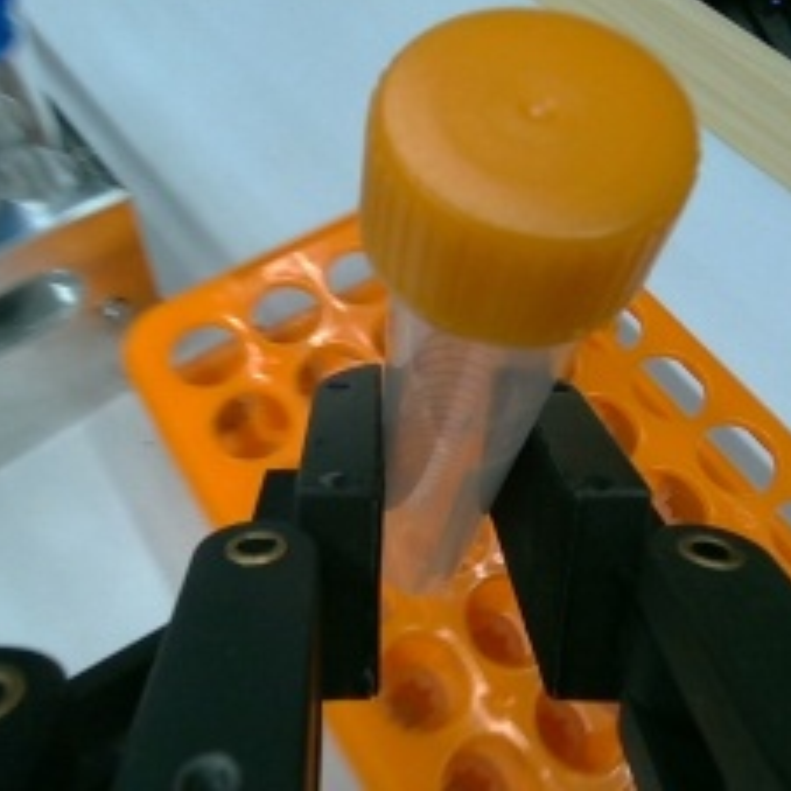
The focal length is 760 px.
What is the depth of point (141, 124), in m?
0.295
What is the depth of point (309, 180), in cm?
28.1
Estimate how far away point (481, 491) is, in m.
0.084
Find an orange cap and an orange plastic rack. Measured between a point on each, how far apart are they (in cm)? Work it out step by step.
Orange cap: pixel (530, 145), depth ≈ 4.3 cm
Orange plastic rack: pixel (236, 344), depth ≈ 18.9 cm
Difference across the image ≈ 4.2 cm
Depth difference = 18.9 - 4.3 = 14.6 cm
Total distance = sqrt(difference across the image^2 + depth difference^2) = sqrt(4.2^2 + 14.6^2) = 15.2 cm
